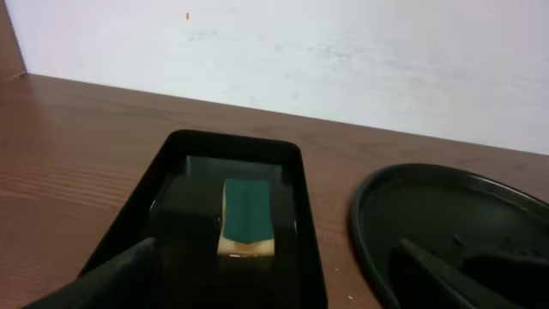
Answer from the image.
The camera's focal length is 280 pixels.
[INFO] the smaller rectangular black tray at (170, 213) to the dark green sponge at (249, 227) dist (metres): 0.10
[INFO] distance camera to the smaller rectangular black tray (metres): 0.31
[INFO] distance from camera to the dark green sponge (metres): 0.28
[INFO] the dark green sponge measured width (metres): 0.05
